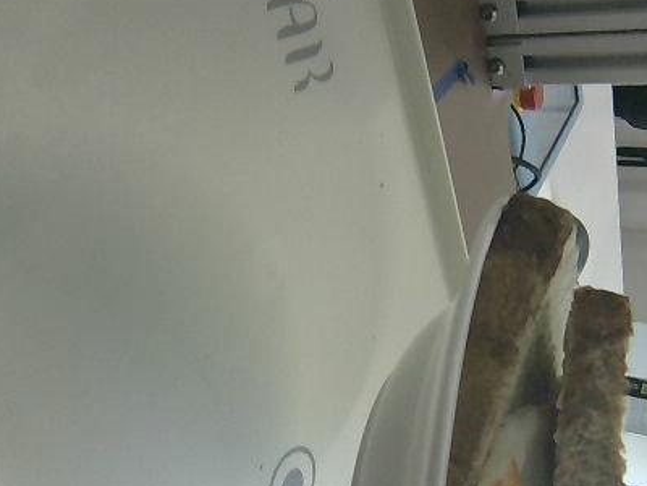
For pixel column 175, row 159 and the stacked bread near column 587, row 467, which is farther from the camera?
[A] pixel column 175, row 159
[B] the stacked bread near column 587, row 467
[A]
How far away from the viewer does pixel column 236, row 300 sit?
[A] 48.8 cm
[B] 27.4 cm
[B]
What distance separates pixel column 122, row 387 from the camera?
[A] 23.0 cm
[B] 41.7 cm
[A]
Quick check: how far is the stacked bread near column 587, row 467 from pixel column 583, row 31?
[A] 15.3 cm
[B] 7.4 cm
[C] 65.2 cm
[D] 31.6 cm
[D]
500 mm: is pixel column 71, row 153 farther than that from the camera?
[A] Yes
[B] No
[B]
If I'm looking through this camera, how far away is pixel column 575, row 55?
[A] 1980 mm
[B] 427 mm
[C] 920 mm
[B]
